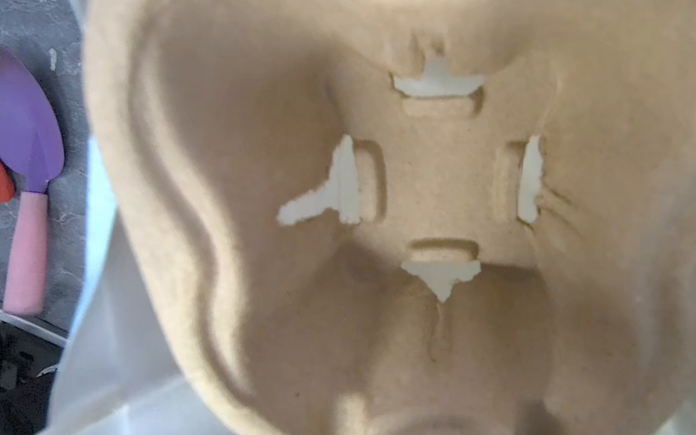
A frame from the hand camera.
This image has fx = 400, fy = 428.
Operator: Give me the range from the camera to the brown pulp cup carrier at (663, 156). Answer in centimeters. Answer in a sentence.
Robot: The camera sees the brown pulp cup carrier at (663, 156) at a depth of 5.6 cm.
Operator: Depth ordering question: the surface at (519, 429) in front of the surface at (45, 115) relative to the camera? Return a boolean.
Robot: true
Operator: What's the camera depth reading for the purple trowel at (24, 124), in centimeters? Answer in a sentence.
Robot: Looking through the camera, the purple trowel at (24, 124) is about 42.9 cm away.
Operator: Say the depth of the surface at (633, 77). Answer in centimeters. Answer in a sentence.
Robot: From the lens, the surface at (633, 77) is about 5.8 cm away.
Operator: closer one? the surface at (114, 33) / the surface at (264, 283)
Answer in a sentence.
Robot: The surface at (114, 33) and the surface at (264, 283) differ in depth, and the closer of them is the surface at (114, 33).
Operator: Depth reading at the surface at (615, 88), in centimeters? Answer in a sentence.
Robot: The camera sees the surface at (615, 88) at a depth of 6.1 cm.
